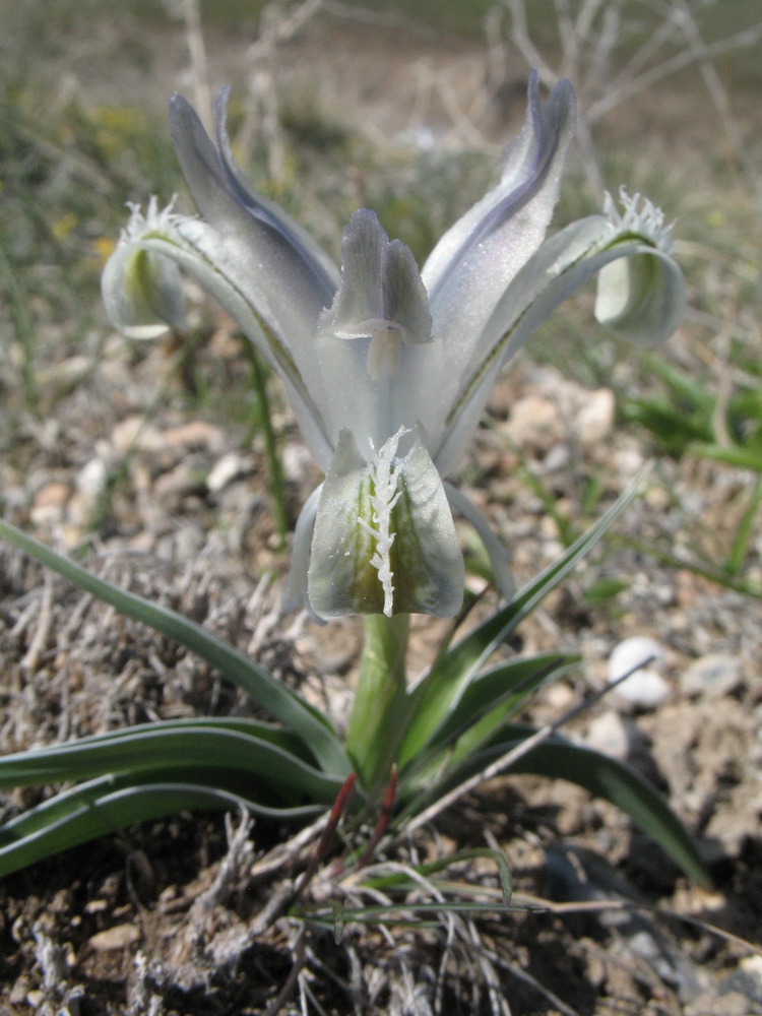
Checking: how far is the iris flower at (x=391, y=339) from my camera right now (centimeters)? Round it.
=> 12 cm
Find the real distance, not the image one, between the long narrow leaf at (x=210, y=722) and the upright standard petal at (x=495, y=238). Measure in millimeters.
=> 59 mm
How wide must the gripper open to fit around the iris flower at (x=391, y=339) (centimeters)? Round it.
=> 6 cm
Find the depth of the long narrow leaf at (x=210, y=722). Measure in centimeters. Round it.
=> 13 cm
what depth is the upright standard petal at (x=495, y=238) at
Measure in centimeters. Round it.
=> 12 cm
